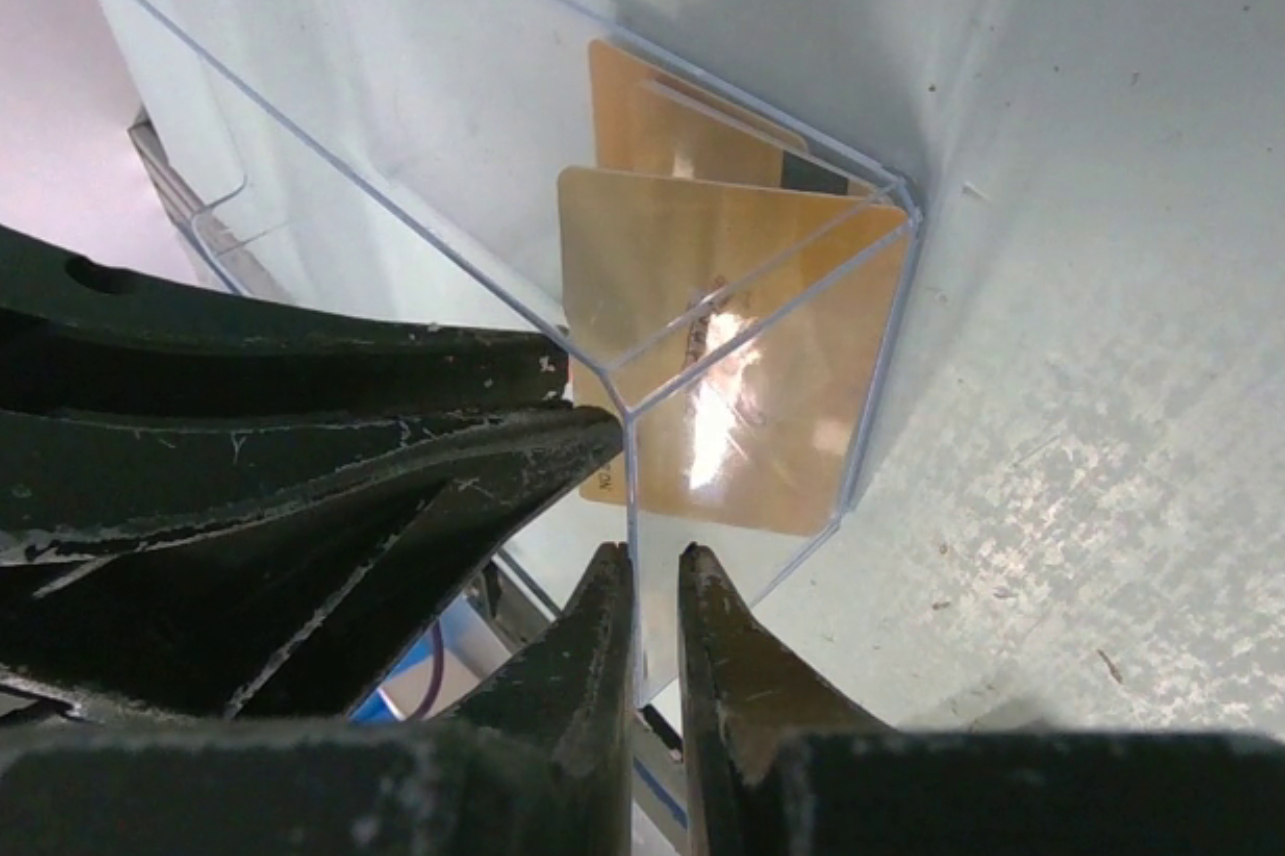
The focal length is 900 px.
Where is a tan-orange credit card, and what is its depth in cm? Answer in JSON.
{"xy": [667, 238], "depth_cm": 14.3}
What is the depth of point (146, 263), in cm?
67.9
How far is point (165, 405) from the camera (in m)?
0.127
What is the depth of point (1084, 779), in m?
0.033
